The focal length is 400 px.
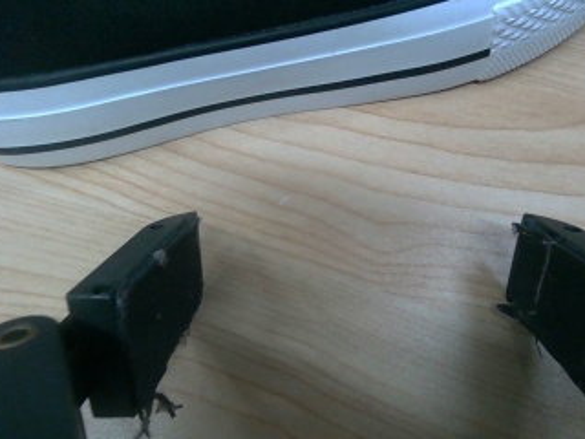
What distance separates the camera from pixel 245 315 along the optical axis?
10.0 cm

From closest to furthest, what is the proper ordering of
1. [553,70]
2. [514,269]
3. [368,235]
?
[514,269] < [368,235] < [553,70]

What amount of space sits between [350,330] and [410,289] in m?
0.02

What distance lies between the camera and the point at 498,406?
0.09m

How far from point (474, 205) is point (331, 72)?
56 mm

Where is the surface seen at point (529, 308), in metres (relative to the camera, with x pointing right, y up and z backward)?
(0.049, -0.018, -0.078)

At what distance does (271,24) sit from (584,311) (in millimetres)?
93

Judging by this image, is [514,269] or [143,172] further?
[143,172]

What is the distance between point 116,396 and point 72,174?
0.08 m

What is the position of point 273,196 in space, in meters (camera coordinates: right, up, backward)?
(-0.005, 0.007, -0.116)

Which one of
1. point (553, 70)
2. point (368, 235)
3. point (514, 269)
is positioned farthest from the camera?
point (553, 70)

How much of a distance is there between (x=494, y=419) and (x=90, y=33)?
127mm

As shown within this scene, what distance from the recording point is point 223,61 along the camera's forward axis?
105 millimetres

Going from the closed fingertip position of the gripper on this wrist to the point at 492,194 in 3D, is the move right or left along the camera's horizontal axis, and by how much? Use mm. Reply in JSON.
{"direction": "right", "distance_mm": 43}

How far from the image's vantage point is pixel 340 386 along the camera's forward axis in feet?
0.30

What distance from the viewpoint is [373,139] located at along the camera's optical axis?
124 mm

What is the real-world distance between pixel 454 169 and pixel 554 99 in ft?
0.16

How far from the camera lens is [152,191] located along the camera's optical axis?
0.12 m

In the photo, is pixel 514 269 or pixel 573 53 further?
pixel 573 53

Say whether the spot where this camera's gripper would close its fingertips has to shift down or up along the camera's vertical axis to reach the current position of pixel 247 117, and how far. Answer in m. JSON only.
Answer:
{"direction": "up", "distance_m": 0.039}

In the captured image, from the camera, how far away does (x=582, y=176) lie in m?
0.11

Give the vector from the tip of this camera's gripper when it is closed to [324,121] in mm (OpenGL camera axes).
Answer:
(-5, 38, -16)

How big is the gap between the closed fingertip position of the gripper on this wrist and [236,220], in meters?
0.03

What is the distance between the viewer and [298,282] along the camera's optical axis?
0.339 feet

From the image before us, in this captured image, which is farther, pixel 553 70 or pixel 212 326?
pixel 553 70

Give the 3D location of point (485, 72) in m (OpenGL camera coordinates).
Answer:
(0.063, 0.048, -0.125)

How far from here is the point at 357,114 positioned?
0.13m
